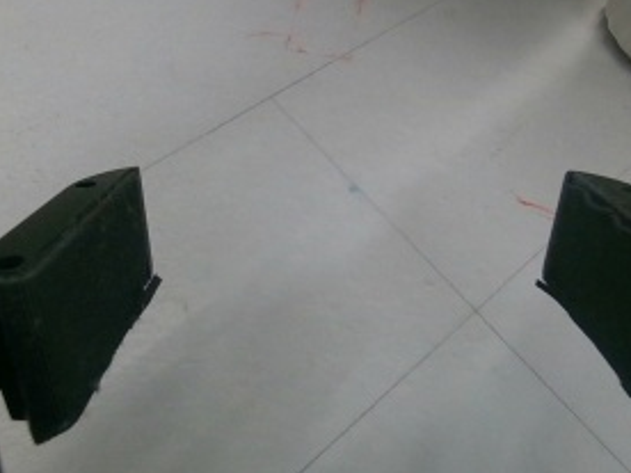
Which object, point (209, 23) or point (163, 202), has more distance to the camera?
Answer:
point (209, 23)
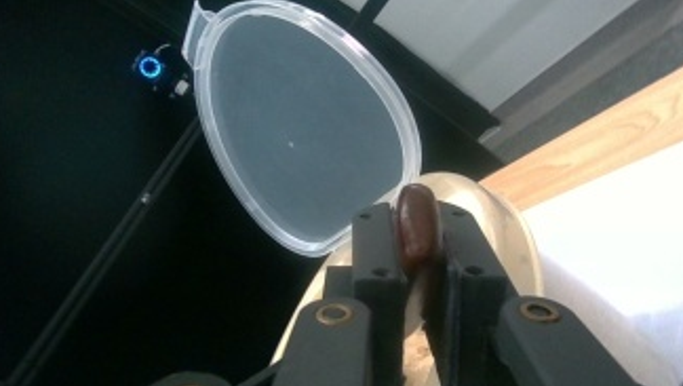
Which object, point (372, 89) or point (275, 58), has more distance to the camera?
Answer:
point (275, 58)
